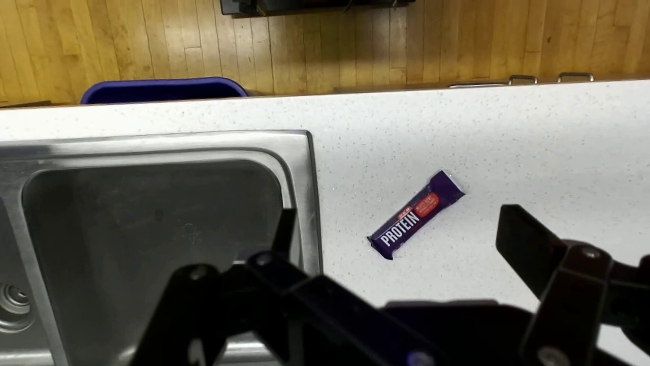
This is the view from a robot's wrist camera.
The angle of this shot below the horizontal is 73 deg.
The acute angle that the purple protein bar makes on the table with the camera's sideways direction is 46 deg.
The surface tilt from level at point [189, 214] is 2 deg.
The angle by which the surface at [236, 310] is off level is 21 deg.
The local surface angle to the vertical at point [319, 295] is 1 deg.
